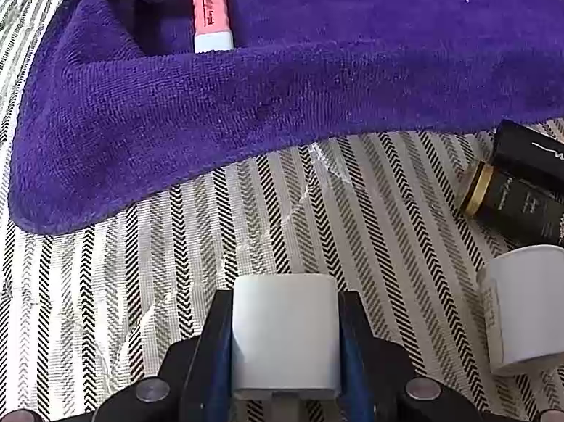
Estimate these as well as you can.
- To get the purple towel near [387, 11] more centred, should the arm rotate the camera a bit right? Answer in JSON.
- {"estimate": "yes"}
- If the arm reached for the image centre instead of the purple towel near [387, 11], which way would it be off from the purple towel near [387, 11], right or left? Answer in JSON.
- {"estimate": "left"}
